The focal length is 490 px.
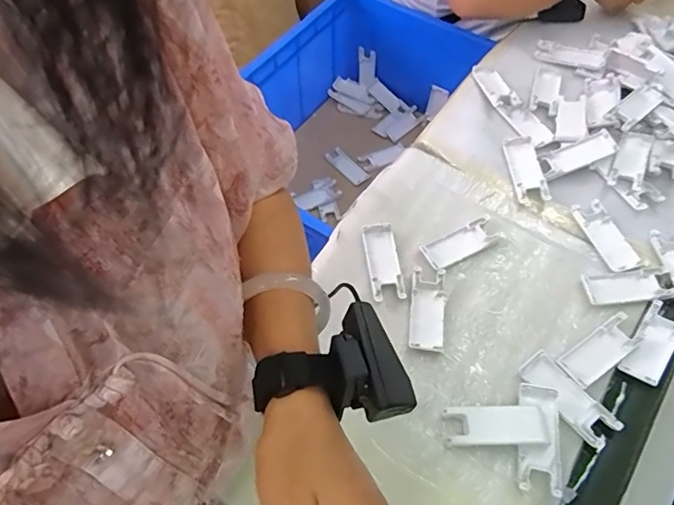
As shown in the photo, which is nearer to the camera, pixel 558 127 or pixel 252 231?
pixel 252 231

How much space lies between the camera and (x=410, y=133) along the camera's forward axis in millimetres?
1075

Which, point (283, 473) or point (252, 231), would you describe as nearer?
point (283, 473)

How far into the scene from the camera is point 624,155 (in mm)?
687

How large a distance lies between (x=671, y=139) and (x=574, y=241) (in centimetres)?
21.6

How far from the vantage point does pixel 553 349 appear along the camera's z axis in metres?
0.554

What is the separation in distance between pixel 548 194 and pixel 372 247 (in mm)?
247

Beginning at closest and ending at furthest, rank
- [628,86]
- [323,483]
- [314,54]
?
[323,483], [628,86], [314,54]

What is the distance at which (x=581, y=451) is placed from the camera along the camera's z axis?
1.685 feet

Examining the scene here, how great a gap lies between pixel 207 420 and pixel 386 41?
928 millimetres

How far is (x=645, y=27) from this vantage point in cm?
79.9

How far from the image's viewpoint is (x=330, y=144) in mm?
1059

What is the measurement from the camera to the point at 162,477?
278 mm

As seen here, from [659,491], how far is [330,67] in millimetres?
942

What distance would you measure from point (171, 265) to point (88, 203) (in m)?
0.053

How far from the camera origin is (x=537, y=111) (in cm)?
72.8

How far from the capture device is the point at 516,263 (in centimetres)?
61.3

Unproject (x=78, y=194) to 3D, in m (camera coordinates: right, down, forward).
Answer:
(-0.110, -0.025, 0.203)

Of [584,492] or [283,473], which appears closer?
[283,473]

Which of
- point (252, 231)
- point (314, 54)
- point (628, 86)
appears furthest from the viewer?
point (314, 54)

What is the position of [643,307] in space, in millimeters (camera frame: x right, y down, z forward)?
(358, 64, 577)

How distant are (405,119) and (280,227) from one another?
31.66 inches

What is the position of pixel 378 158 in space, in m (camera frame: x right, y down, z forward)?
(0.088, -0.200, 1.038)
